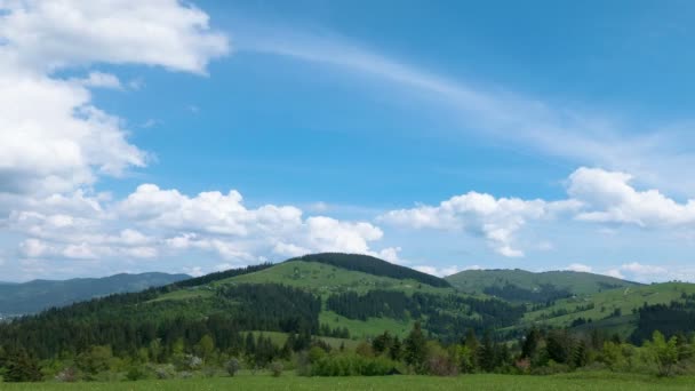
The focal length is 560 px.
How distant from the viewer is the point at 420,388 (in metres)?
54.4

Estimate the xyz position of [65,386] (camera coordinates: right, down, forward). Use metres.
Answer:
(-28.67, 19.48, 56.62)

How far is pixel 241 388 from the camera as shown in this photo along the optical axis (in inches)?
2197

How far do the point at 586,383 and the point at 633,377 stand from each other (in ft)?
62.7

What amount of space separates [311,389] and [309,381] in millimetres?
22037

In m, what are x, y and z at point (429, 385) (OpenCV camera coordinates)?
(8.49, 19.76, 57.78)

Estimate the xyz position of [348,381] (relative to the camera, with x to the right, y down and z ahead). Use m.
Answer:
(0.08, 25.81, 77.31)

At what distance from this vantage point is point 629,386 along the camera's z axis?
60.4m

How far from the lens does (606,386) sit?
58500 millimetres

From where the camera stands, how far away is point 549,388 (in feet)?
185

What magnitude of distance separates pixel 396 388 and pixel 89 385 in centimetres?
3431

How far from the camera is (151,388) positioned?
53406 mm

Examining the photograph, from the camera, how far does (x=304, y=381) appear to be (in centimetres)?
7506

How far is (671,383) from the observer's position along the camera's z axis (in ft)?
230

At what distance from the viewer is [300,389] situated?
5422 cm

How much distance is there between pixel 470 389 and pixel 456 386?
10.4ft

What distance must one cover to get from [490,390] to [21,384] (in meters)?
50.7
